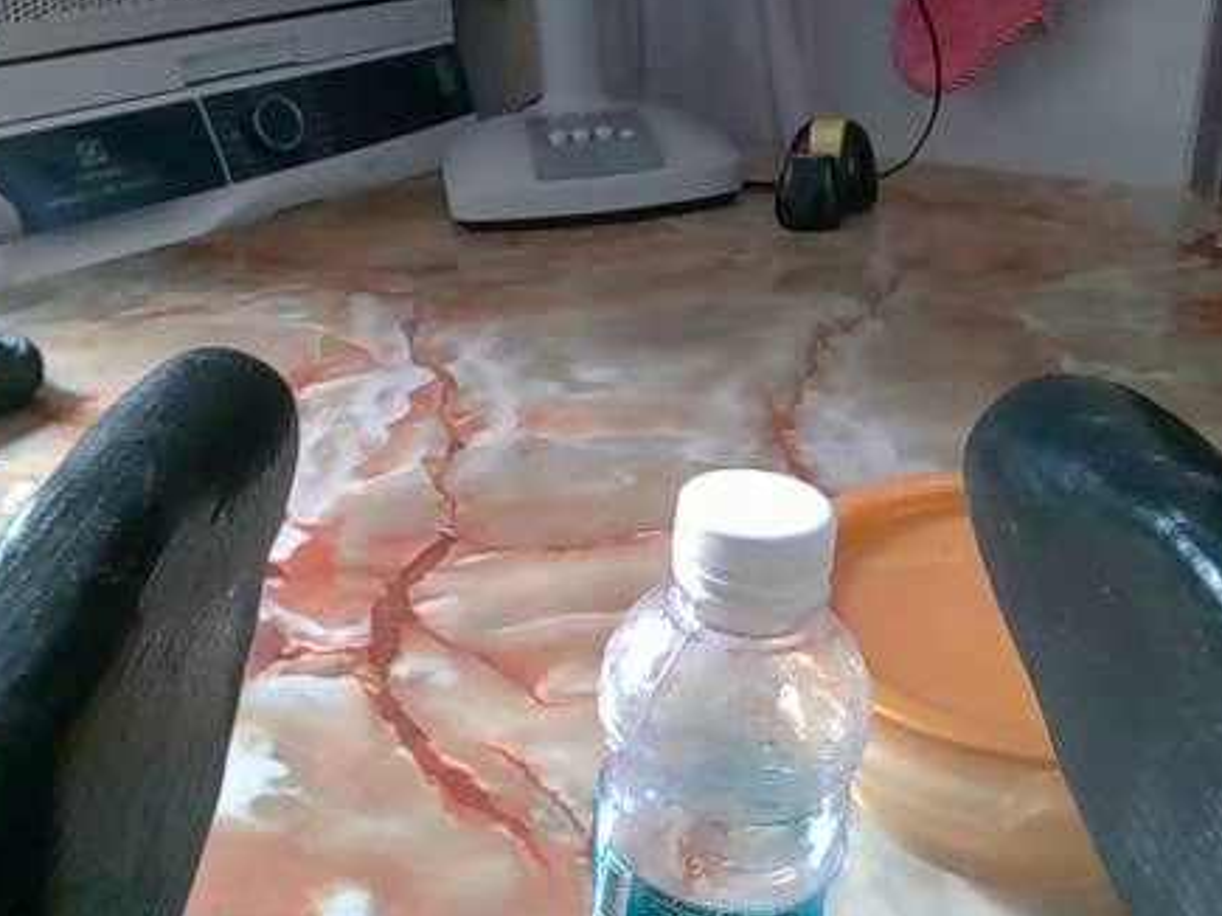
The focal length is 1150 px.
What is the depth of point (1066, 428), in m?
0.09
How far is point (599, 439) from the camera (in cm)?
52.5
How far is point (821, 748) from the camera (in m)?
0.20
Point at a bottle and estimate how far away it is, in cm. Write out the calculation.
Position in the image: (726, 790)
Edges: (601, 757), (859, 775)
Size in pixels = sqrt((859 - 601)^2 + (775 - 757)^2) = 259 px
Actual size: about 4.8 cm
Depth = focal length * actual size / size in pixels = 1150 * 4.8 / 259 = 21.3 cm
